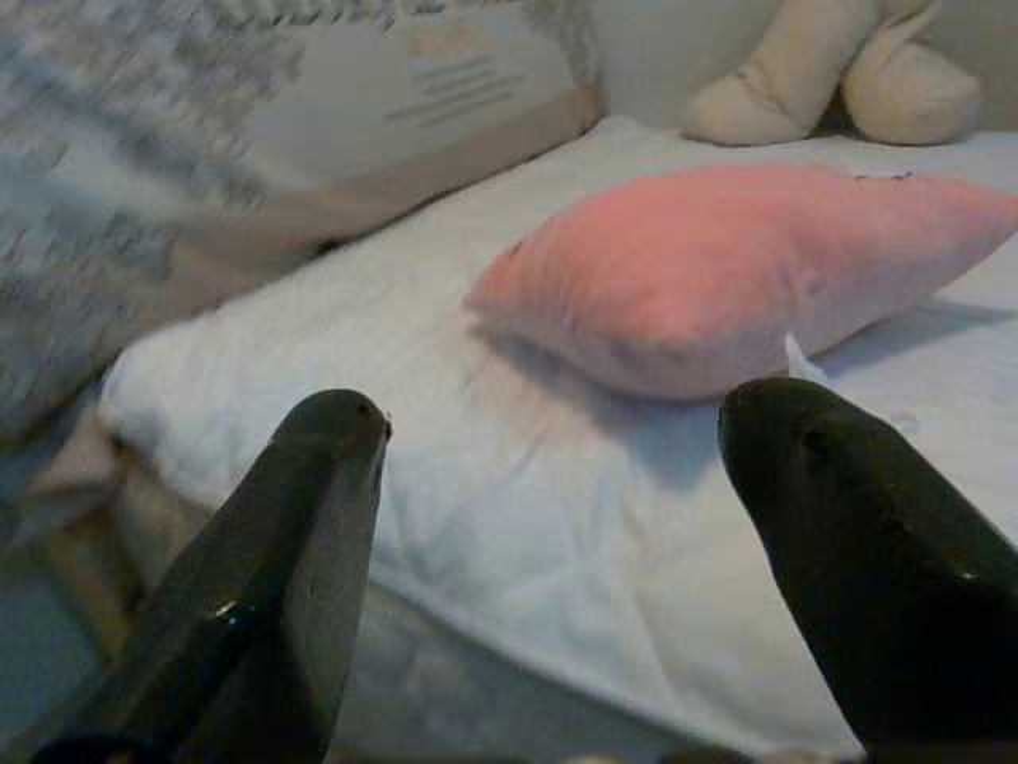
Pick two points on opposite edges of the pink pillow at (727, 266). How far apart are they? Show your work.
Physical size ≈ 36.1 cm
Edge pixels: (533, 342), (955, 179)
Size in the image = √((955 − 533)² + (342 − 179)²) = 452 px
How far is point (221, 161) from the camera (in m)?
0.70
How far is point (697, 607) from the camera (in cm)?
35.5
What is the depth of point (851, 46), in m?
1.12
